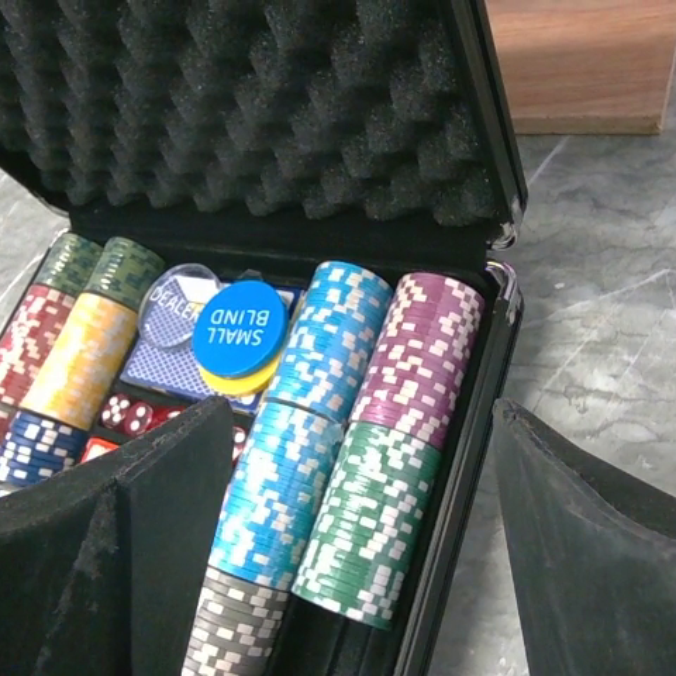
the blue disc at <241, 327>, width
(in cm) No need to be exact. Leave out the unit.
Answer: 5
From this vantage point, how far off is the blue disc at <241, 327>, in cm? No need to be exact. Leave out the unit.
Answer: 29
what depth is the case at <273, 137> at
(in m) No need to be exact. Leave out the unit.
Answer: 0.26
